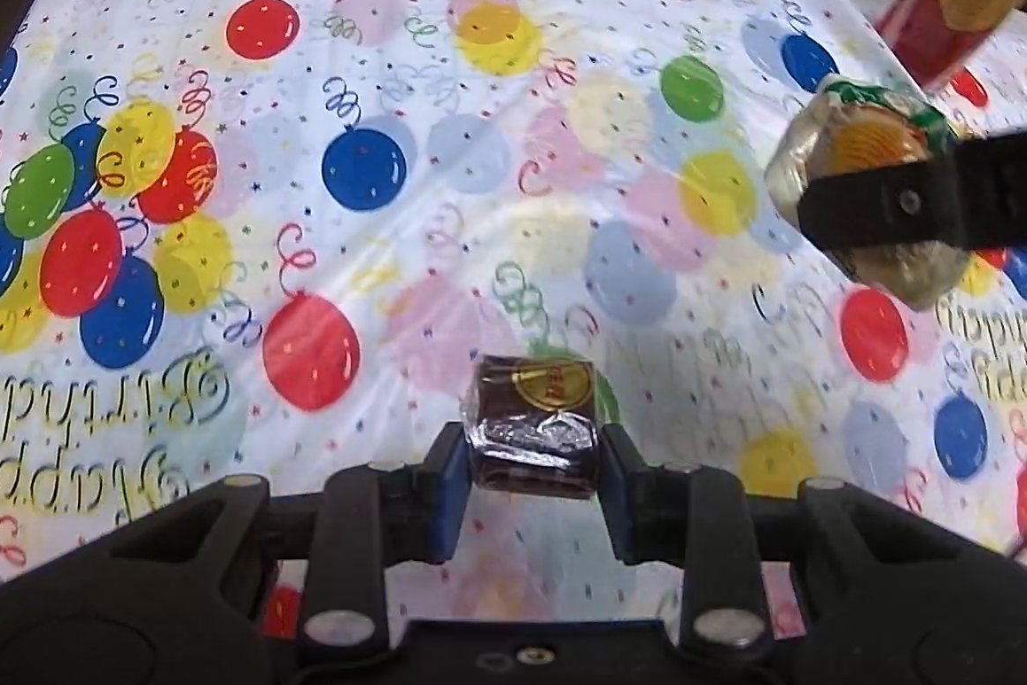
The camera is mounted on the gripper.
In the real world, how wide is the dark brown snack?
A) 16 mm
B) 30 mm
B
